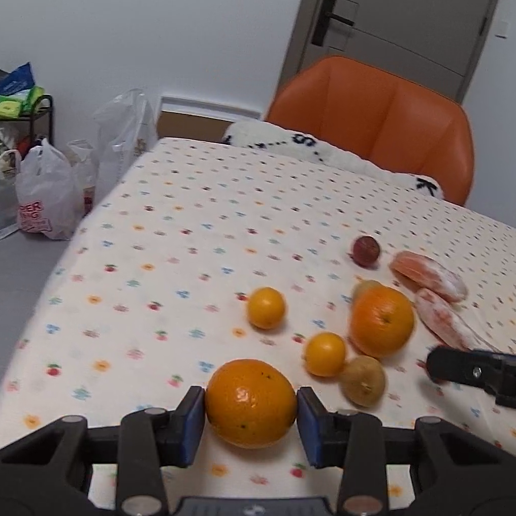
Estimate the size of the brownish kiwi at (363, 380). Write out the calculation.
Physical size ≈ 2.6 cm
Endpoints: (352, 401), (375, 359)
Size in pixels = √((375 − 352)² + (401 − 359)²) = 48 px
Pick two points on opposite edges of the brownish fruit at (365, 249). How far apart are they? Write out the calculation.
Physical size ≈ 2.7 cm
Endpoints: (358, 265), (372, 237)
Size in pixels = √((372 − 358)² + (265 − 237)²) = 31 px
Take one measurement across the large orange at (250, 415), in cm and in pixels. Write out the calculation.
Physical size ≈ 3.6 cm
Endpoints: (250, 359), (250, 448)
Size in pixels = 448 − 359 = 89 px
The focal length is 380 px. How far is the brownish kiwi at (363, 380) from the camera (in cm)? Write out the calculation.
Depth = focal length × physical size / size in pixels = 380 × 2.6 / 48 = 20.6 cm
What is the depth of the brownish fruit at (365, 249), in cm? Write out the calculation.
Depth = focal length × physical size / size in pixels = 380 × 2.7 / 31 = 33.1 cm
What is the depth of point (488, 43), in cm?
119.6
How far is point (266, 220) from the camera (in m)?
0.334
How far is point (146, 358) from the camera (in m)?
0.194
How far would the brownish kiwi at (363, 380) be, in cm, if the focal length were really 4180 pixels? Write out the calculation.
Depth = focal length × physical size / size in pixels = 4180 × 2.6 / 48 = 226.4 cm
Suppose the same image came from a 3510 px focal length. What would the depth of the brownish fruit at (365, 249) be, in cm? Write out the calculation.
Depth = focal length × physical size / size in pixels = 3510 × 2.7 / 31 = 305.7 cm
